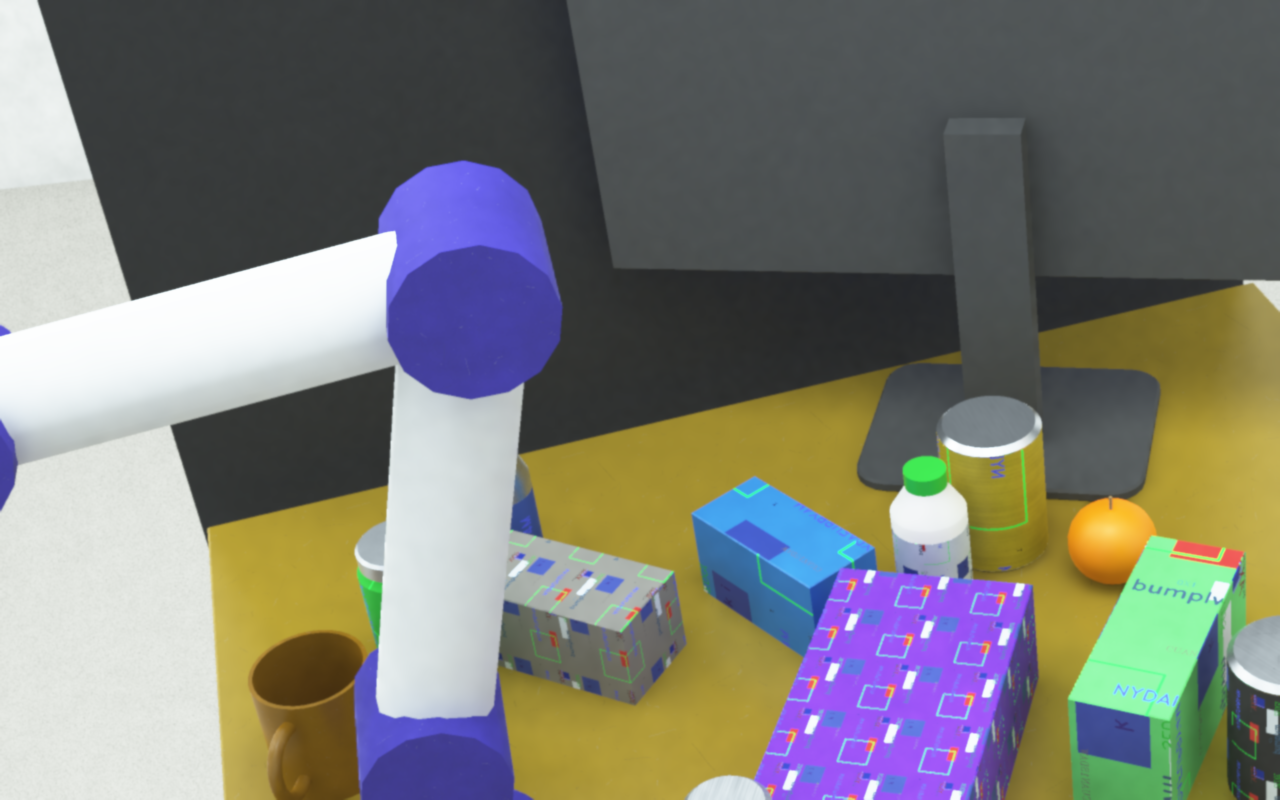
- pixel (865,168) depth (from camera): 1.7 meters
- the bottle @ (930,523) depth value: 1.5 meters
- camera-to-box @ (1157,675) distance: 1.4 meters
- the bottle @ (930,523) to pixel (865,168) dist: 0.3 meters
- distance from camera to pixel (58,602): 3.3 meters
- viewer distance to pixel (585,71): 1.7 meters
